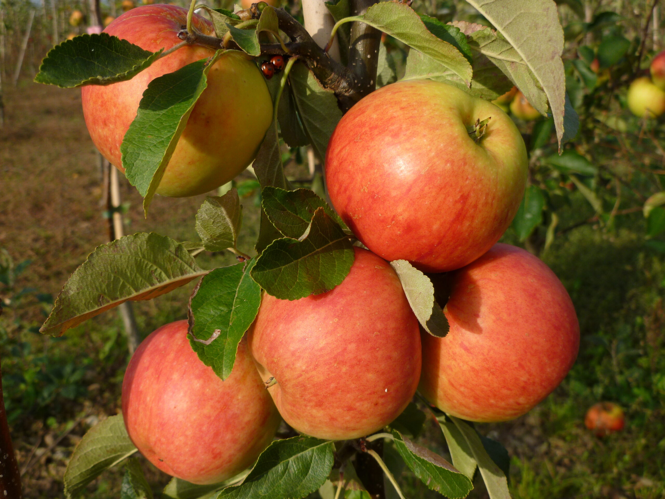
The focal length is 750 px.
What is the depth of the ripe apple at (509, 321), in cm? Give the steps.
Endpoints: (499, 243), (499, 421)
True size ~ 8.0 cm
Size in pixels = 421 - 243 = 178 px
Distance from the camera = focal length * true size / size in pixels = 750 * 8.0 / 178 = 33.7 cm
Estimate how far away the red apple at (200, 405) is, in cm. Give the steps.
Endpoints: (186, 319), (186, 479)
True size ~ 7.4 cm
Size in pixels = 479 - 319 = 160 px
Distance from the camera = focal length * true size / size in pixels = 750 * 7.4 / 160 = 34.7 cm
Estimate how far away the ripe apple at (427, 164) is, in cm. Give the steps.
Endpoints: (326, 172), (527, 172)
True size ~ 8.1 cm
Size in pixels = 527 - 326 = 201 px
Distance from the camera = focal length * true size / size in pixels = 750 * 8.1 / 201 = 30.2 cm
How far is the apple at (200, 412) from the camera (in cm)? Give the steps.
Endpoints: (186, 319), (186, 480)
True size ~ 7.5 cm
Size in pixels = 480 - 319 = 161 px
Distance from the camera = focal length * true size / size in pixels = 750 * 7.5 / 161 = 34.9 cm
